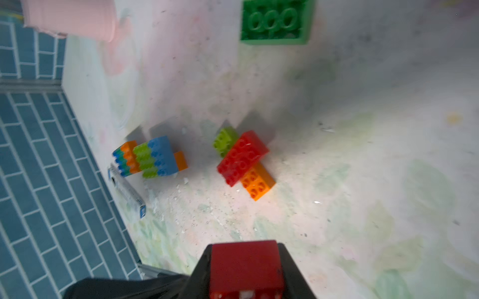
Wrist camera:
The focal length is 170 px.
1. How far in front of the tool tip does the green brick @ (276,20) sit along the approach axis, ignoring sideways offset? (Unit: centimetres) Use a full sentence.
The fingertips would draw level with the green brick @ (276,20) after a forward move of 11.7 cm.
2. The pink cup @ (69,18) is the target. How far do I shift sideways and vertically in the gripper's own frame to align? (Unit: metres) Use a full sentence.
The sideways and vertical offset from the gripper's axis to the pink cup @ (69,18) is 0.296 m left and 0.153 m up.
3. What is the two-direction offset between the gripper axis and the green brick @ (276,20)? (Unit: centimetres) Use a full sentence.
To line the gripper up with the green brick @ (276,20) in its own frame, it should move 2.8 cm right and 12.0 cm up.
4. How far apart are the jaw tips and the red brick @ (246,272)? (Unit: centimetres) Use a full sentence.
The red brick @ (246,272) sits 2.3 cm from the gripper's fingertips.
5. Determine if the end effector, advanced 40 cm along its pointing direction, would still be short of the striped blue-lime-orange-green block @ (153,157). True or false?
false
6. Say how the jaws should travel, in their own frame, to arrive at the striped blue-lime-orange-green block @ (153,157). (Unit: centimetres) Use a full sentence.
Measured from the fingertips in gripper coordinates, the striped blue-lime-orange-green block @ (153,157) lies 16.0 cm left, 5.1 cm down and 20.2 cm forward.
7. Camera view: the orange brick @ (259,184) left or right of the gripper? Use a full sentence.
Horizontally, the orange brick @ (259,184) is offset from the gripper to the right.
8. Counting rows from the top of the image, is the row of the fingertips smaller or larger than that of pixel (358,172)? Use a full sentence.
The row number is larger for the fingertips.
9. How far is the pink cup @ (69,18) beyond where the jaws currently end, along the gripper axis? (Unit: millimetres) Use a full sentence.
Measured along the approach axis, the fingertips are short of the pink cup @ (69,18) by 287 mm.
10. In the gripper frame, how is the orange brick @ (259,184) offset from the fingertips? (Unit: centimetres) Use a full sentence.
Using the gripper's own axes, the move from the fingertips to the orange brick @ (259,184) is 2.0 cm right, 3.7 cm down and 11.0 cm forward.
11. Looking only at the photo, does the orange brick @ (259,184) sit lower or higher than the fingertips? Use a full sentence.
In the photo, the orange brick @ (259,184) appears higher than the fingertips.
